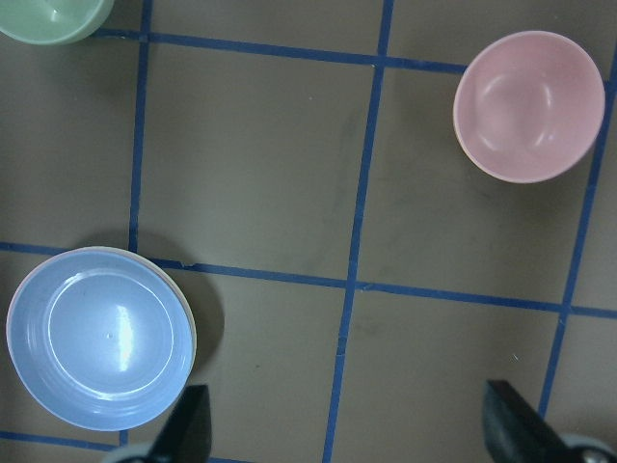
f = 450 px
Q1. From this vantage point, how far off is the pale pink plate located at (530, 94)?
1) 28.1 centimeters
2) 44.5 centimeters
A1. 2

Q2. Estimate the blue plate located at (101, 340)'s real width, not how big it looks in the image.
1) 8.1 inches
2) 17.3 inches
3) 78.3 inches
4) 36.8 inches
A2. 1

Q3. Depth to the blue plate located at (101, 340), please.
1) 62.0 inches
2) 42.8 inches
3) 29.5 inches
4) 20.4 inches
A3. 4

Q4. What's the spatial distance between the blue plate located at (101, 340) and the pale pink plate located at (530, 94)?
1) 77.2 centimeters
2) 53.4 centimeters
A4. 2

